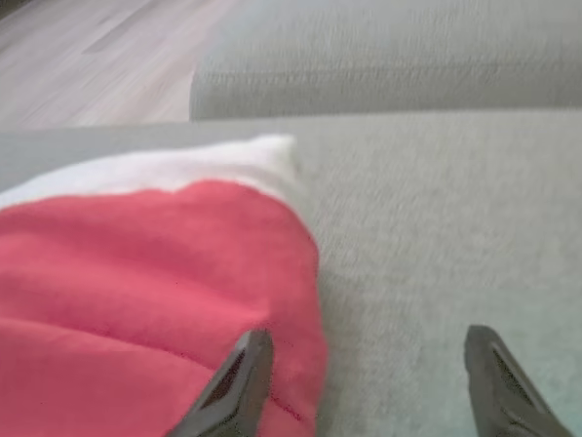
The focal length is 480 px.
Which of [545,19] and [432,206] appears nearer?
[432,206]

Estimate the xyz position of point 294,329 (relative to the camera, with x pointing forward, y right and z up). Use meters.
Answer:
(0.111, 0.001, -0.026)

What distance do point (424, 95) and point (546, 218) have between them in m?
0.242

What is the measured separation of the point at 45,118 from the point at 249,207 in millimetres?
1428

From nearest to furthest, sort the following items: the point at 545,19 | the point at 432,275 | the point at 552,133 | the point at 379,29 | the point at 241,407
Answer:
the point at 241,407 → the point at 432,275 → the point at 552,133 → the point at 545,19 → the point at 379,29

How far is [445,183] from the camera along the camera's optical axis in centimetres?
20.0

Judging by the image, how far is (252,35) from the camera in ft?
1.563

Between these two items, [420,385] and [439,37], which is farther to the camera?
[439,37]

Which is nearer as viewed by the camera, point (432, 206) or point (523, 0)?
point (432, 206)

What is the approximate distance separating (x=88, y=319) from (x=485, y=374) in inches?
3.36

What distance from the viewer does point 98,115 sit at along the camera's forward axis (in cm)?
131.7

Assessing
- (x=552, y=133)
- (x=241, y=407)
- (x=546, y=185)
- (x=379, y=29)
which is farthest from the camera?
(x=379, y=29)

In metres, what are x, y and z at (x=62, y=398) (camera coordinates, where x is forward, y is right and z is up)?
(0.102, -0.047, -0.037)

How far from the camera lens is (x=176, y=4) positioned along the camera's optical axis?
1.914 m

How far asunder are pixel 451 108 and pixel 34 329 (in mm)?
350

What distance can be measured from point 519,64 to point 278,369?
0.341m

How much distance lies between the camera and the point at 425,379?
0.416 feet

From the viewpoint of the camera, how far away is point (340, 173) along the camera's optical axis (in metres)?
0.223

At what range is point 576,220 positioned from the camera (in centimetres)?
16.5

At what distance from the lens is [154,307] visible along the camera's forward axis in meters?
0.110

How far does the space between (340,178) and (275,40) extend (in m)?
0.276

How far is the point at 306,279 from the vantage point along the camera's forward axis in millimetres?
121

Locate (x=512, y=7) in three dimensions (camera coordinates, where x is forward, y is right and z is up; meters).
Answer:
(0.387, 0.174, 0.166)
